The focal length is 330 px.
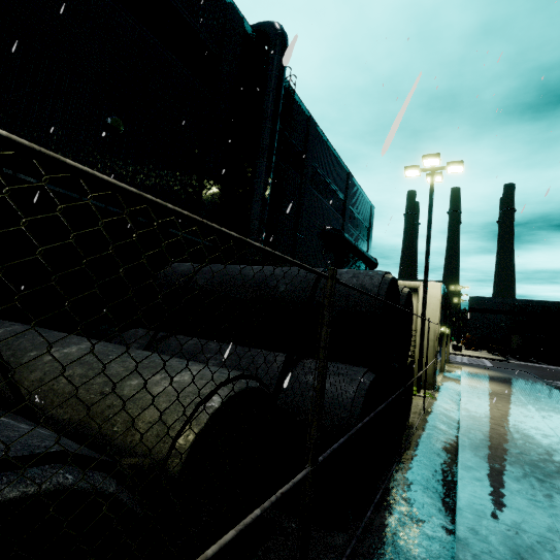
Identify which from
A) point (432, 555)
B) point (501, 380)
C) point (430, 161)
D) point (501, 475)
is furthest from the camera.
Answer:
point (501, 380)

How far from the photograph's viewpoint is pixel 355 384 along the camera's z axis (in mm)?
4812

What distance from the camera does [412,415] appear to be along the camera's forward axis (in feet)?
33.8

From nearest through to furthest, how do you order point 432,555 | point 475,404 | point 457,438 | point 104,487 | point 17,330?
1. point 104,487
2. point 432,555
3. point 17,330
4. point 457,438
5. point 475,404

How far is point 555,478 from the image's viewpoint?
6.20 meters

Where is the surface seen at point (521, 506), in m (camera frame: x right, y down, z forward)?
(3.76, 3.51, 5.00)

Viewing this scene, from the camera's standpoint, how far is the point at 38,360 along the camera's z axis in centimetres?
438

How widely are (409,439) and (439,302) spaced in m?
8.90

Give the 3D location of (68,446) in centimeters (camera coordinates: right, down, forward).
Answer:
(-109, 86, 179)

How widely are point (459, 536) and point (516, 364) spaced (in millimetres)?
44944

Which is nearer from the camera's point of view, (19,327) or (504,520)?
(504,520)

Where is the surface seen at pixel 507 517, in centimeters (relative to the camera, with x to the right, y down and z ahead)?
(331, 342, 467)

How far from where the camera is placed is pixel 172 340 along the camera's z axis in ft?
22.8

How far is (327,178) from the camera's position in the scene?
23.6m

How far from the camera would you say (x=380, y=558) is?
383cm

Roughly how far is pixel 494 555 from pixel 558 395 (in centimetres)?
1774

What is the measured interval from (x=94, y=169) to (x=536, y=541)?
11.8 m

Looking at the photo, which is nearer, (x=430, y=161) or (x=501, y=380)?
(x=430, y=161)

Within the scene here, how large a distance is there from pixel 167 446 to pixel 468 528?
4.21 meters

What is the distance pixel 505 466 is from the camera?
21.4 ft

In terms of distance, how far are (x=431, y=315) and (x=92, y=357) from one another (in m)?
14.6

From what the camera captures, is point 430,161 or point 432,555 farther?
point 430,161

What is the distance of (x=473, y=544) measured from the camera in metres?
4.01
